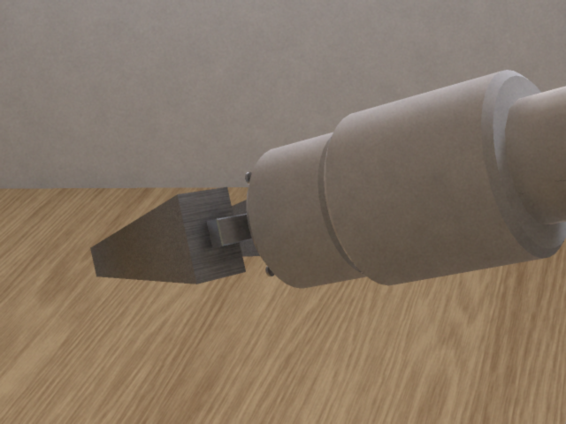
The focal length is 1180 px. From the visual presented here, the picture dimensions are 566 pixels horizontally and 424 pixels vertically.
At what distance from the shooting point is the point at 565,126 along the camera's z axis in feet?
1.313

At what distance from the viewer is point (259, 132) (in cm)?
268.7

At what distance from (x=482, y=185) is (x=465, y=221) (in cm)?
1.6

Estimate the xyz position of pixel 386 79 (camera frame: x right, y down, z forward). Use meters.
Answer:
(0.230, -0.295, 2.625)

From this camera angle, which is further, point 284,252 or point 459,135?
point 284,252

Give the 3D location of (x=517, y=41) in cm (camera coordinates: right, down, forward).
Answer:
(51.5, -37.3, 258.0)

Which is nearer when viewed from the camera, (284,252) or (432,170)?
(432,170)

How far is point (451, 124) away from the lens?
0.416 metres

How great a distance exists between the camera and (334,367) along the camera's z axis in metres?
2.075

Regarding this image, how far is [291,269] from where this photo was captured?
47.2cm

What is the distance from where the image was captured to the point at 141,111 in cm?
267.0

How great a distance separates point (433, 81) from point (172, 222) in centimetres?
221.5

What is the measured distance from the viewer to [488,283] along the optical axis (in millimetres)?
2329

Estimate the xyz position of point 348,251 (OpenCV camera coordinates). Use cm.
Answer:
(2.5, 1.5, 44.5)

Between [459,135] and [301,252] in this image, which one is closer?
[459,135]

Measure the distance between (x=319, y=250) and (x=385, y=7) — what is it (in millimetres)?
2152

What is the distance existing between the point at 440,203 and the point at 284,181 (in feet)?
0.241

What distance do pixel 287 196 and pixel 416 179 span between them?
61 mm

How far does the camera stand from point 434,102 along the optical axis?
429mm

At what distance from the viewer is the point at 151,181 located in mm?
2747

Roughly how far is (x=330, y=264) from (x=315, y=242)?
1.2cm
